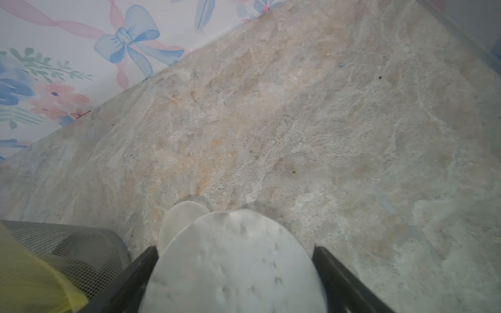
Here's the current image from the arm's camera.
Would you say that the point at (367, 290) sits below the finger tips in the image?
Yes
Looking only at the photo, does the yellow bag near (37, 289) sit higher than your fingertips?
No
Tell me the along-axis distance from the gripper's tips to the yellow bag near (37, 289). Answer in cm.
About 2.9 centimeters
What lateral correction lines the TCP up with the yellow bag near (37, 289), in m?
0.189 meters left
